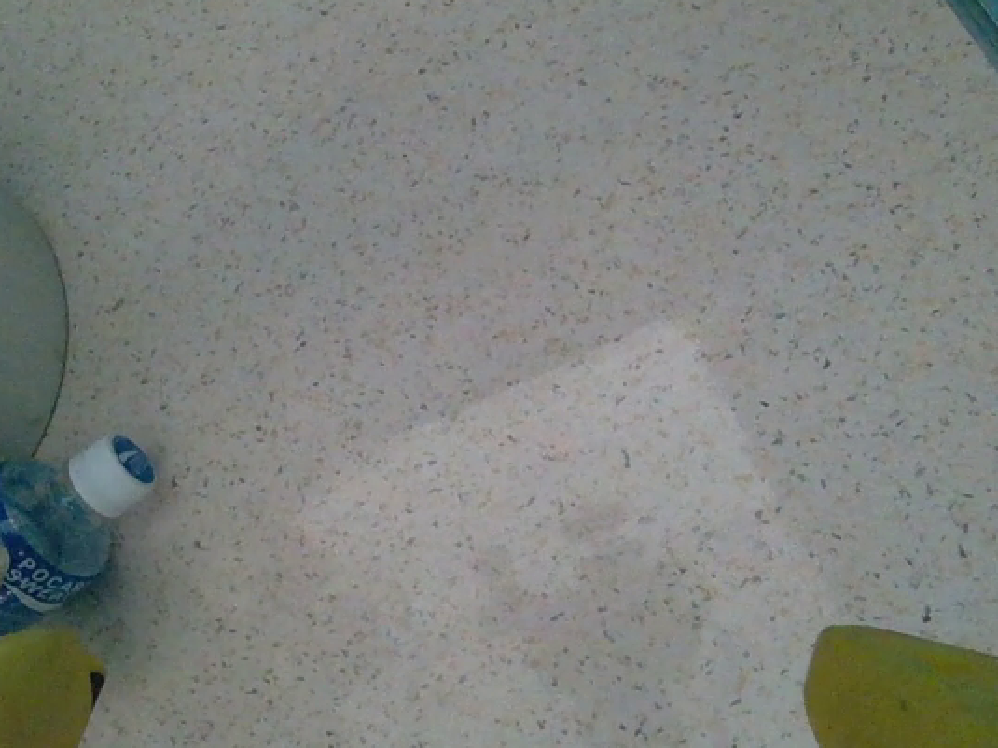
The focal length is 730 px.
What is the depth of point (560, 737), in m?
0.28
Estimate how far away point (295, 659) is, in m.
0.31
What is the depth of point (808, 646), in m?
0.27
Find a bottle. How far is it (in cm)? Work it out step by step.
Location: (47, 515)
Opposite edges: (34, 459), (81, 587)
Apparent size = sqrt((81 - 34)^2 + (587 - 459)^2) = 136 px
Actual size: about 5.6 cm
Distance = focal length * actual size / apparent size = 730 * 5.6 / 136 = 30.1 cm
